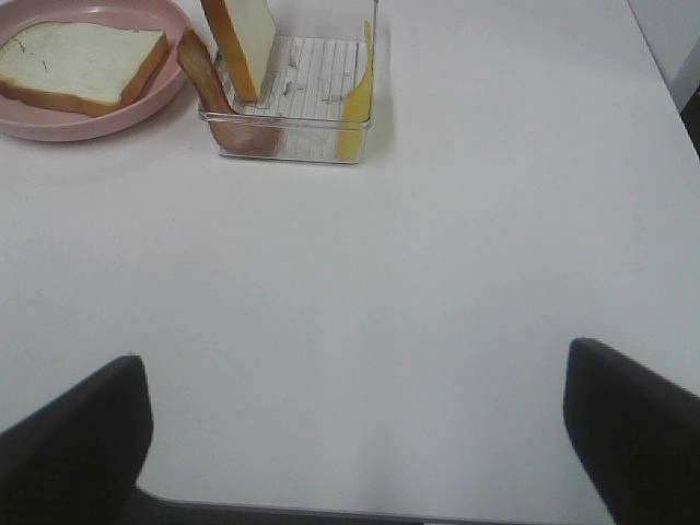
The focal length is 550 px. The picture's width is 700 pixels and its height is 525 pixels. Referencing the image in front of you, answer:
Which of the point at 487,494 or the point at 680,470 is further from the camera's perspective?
the point at 487,494

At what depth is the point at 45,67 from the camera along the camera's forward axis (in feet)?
1.55

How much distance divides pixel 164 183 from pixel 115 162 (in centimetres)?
4.8

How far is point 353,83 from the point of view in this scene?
512mm

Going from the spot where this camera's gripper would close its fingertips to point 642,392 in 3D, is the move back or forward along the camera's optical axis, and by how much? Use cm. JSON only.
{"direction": "back", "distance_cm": 2.7}

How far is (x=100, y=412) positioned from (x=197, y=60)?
35.2cm

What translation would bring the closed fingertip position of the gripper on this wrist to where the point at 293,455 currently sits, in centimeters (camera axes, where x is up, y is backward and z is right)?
(-9.1, -19.5, -3.3)

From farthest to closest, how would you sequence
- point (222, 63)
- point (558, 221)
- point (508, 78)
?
point (508, 78) > point (222, 63) > point (558, 221)

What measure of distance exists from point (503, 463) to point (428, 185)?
214 millimetres

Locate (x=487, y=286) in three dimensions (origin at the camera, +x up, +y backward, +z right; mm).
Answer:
(-30, -386, 97)

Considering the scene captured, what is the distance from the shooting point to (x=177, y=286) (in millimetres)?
379

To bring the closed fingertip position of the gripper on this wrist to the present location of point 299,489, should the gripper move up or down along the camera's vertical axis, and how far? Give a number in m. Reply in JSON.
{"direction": "down", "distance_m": 0.106}

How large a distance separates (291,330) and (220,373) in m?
0.05

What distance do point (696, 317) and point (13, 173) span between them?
0.52 meters

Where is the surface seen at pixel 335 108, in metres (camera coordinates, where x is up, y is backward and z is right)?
(0.121, -0.491, -0.013)

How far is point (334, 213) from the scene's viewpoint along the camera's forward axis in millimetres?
420

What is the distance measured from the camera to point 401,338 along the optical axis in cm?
36.0

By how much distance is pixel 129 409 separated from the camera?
110 mm

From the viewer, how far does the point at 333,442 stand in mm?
321

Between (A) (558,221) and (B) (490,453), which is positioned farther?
(A) (558,221)

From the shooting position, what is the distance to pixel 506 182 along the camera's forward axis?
1.460 ft

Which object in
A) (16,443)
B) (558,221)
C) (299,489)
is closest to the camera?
(16,443)

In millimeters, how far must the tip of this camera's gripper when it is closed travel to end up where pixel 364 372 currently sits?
231

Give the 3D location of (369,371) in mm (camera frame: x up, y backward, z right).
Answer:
(-81, -346, 12)

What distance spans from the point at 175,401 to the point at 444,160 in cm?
27.8

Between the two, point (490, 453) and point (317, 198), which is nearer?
point (490, 453)

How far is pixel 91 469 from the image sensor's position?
0.10m
